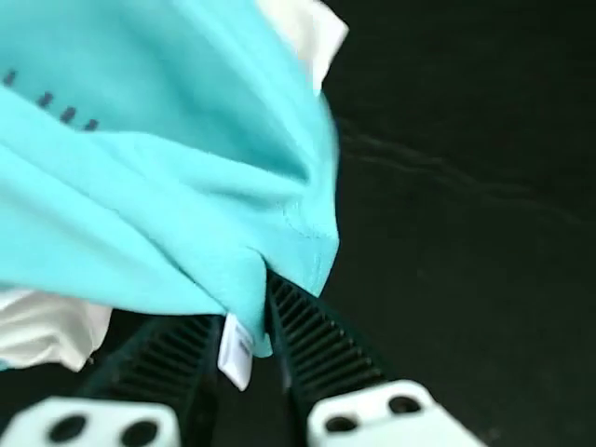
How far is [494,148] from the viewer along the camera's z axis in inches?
6.74

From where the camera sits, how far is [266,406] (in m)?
0.218

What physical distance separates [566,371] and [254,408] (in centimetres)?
15.4

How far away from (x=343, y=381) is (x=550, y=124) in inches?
5.60

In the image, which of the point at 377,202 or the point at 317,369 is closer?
the point at 317,369

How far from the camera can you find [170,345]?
0.307 feet

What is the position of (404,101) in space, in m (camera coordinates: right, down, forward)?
(0.046, -0.046, 0.167)

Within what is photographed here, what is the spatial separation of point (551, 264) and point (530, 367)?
0.053m

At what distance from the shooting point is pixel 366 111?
0.169 m

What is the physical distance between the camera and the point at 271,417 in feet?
0.723

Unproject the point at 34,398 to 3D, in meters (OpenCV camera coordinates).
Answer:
(-0.132, 0.094, 0.221)

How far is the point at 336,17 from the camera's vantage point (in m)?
0.158

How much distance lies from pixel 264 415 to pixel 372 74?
0.174 metres

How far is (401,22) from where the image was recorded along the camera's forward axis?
157 millimetres

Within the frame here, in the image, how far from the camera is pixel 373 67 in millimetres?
163

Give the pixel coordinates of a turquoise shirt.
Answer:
(168,168)

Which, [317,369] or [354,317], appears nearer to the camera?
[317,369]
